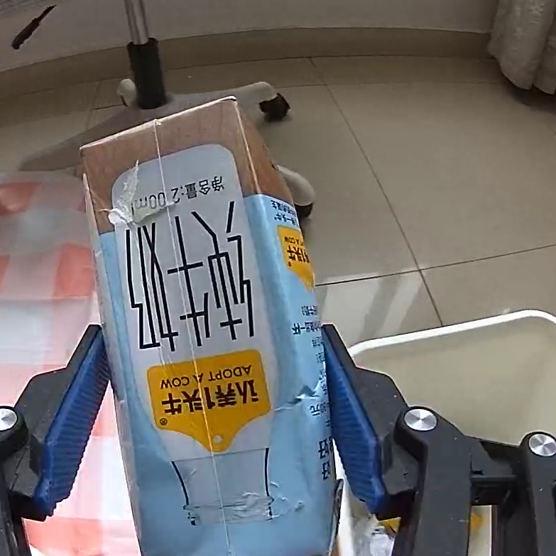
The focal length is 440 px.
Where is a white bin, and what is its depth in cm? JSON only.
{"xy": [526, 388], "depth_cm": 29.8}
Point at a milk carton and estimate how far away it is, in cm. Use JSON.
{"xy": [214, 331], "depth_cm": 9.5}
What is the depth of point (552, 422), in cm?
26.2
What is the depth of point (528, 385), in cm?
29.6
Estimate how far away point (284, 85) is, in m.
1.052
